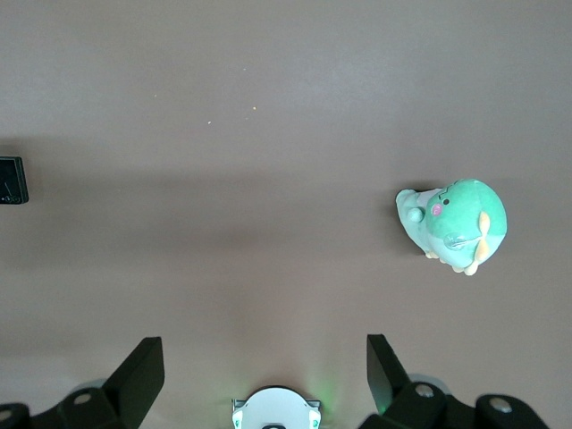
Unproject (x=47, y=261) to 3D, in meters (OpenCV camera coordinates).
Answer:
(-0.461, 0.087, 0.657)

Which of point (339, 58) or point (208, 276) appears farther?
point (208, 276)

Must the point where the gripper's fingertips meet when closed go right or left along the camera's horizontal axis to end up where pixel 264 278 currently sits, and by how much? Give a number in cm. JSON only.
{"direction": "left", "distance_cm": 3.5}

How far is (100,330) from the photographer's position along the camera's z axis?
2.285ft

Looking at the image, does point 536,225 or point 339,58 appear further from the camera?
point 536,225

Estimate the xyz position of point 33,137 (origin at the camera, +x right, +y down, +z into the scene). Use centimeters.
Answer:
(-44.2, -13.7, 59.4)

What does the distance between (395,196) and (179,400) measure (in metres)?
0.62

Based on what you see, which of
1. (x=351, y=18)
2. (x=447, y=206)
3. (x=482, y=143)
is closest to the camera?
(x=447, y=206)

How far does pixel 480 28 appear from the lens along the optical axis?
0.54m

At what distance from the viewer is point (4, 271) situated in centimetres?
66.2

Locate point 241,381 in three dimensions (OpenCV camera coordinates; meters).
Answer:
(-0.098, 0.349, 0.727)

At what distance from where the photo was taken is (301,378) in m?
0.72

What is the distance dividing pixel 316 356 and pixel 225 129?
482 millimetres

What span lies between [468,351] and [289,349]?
369 millimetres

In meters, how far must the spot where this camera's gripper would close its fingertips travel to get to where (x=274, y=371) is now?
0.62

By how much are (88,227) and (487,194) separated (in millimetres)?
661

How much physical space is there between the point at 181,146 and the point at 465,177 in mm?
499

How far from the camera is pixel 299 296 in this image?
2.205 ft

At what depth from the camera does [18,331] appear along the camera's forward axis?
698mm

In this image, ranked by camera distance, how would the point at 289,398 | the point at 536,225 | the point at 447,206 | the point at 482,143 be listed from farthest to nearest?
the point at 289,398 → the point at 536,225 → the point at 482,143 → the point at 447,206

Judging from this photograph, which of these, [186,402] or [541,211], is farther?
[186,402]

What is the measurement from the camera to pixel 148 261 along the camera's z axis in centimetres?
65.5

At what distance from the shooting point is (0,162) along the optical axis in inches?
23.24

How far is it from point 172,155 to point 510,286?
68.1 centimetres

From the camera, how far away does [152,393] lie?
13.6 centimetres

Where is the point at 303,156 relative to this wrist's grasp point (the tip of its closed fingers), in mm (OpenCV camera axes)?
(37, -162, 437)

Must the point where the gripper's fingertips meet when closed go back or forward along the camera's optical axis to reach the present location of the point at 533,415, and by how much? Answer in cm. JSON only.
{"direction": "back", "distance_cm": 7.1}
